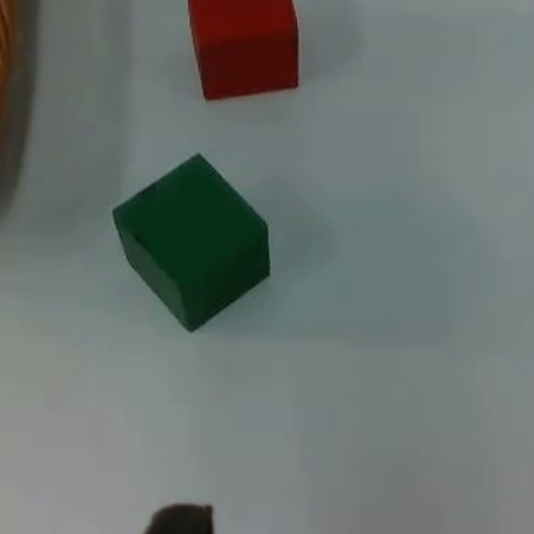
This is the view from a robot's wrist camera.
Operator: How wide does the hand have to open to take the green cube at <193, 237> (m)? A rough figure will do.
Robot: about 0.06 m
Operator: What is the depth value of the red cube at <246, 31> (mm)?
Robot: about 488 mm
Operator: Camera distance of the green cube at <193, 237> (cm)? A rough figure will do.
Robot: about 44 cm
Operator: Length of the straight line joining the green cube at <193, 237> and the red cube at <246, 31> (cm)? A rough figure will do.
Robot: about 11 cm
